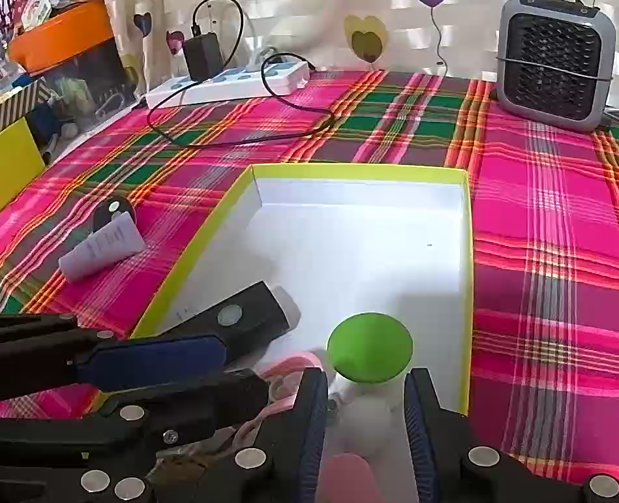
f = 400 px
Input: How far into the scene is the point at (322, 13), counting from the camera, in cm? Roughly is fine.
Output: 48
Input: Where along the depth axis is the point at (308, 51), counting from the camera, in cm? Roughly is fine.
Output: 53
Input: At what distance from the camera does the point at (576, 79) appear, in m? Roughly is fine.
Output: 0.29
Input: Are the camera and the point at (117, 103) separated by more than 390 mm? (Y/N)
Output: Y.
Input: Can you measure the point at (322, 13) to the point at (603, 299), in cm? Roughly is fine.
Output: 49
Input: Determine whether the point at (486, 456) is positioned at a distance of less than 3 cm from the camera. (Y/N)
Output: N.
